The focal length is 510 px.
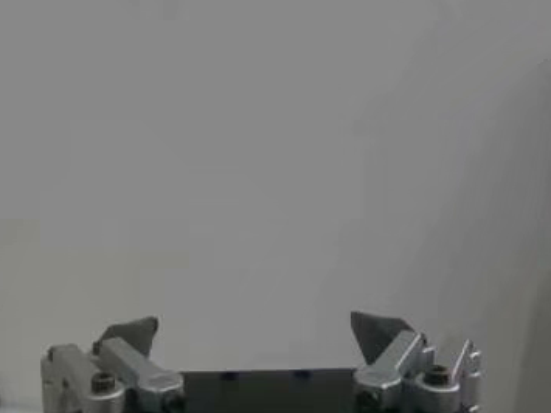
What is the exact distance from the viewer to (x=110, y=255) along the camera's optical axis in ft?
1.70

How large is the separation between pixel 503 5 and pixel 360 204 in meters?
0.27

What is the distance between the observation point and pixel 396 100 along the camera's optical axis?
557 mm

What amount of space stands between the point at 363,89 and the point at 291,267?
0.20 m

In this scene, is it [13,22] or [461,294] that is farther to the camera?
[461,294]

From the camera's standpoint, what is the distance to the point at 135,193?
51.9 cm

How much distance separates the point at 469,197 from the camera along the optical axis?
574mm

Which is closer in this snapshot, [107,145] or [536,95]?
[107,145]

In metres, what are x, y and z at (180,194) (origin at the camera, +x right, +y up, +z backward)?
(-0.099, 0.012, -0.525)

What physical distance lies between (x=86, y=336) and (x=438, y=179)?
40.9 centimetres

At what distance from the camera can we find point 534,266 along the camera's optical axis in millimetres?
590

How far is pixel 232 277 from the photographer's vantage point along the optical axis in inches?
21.12

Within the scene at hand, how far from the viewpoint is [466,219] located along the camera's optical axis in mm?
574

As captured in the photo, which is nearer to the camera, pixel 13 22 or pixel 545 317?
pixel 13 22

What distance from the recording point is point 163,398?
141 mm

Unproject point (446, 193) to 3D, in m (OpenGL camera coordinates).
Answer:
(0.184, 0.014, -0.569)

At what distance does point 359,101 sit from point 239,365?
1.006 feet

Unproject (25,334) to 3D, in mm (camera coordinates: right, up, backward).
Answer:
(-257, -131, -506)

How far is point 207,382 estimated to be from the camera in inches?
6.36

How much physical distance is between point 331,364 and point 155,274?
21.1 centimetres

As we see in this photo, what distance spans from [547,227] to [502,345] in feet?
0.46
